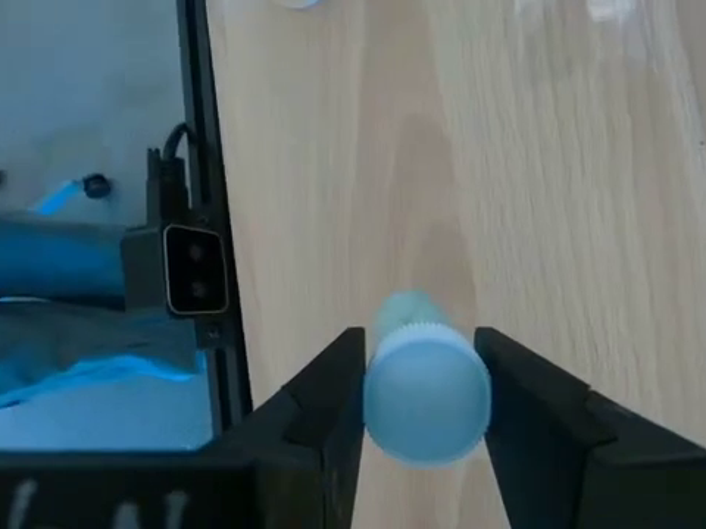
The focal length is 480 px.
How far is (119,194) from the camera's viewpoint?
1377 millimetres

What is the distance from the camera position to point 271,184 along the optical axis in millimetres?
217

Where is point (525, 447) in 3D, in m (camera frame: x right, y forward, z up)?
(0.029, 0.078, -0.031)

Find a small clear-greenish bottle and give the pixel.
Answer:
(424,388)

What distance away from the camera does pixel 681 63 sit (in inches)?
6.58

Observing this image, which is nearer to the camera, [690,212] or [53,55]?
[690,212]

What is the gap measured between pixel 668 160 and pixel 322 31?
153 mm

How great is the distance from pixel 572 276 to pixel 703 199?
54mm

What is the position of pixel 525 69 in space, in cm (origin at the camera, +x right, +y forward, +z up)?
(6.9, 18.4, 7.8)

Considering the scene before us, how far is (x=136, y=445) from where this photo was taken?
128.8 centimetres

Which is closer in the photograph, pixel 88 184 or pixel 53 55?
pixel 88 184

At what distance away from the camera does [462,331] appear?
0.188 metres

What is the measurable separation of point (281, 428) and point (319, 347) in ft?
0.479

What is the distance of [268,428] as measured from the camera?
0.061 metres

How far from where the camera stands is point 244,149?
8.71 inches

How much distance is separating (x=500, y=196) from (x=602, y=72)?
0.061m

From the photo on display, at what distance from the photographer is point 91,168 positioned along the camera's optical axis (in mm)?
1413

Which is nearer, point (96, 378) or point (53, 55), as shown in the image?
point (96, 378)
